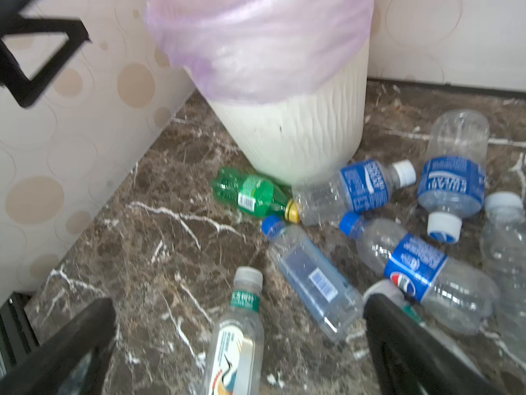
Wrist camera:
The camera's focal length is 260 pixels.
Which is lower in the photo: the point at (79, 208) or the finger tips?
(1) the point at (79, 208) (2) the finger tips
(2) the finger tips
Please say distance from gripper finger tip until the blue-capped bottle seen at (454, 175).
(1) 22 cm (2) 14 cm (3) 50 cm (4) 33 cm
(4) 33 cm
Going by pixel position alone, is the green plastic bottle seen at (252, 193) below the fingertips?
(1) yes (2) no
(2) no
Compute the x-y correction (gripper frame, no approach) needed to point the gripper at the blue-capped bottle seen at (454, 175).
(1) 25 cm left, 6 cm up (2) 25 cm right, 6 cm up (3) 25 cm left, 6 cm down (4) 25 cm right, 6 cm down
(4) 25 cm right, 6 cm down
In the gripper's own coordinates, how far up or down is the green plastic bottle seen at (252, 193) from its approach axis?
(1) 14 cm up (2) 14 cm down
(2) 14 cm down
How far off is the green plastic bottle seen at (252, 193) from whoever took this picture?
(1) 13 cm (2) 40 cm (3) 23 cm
(2) 40 cm
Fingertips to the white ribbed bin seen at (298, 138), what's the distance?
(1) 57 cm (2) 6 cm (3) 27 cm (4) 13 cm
(3) 27 cm
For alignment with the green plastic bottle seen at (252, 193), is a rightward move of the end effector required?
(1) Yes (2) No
(1) Yes
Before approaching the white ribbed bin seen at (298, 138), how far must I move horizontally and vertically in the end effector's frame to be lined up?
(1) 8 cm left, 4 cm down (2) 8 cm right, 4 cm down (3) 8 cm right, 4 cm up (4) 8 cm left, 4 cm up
(2) 8 cm right, 4 cm down
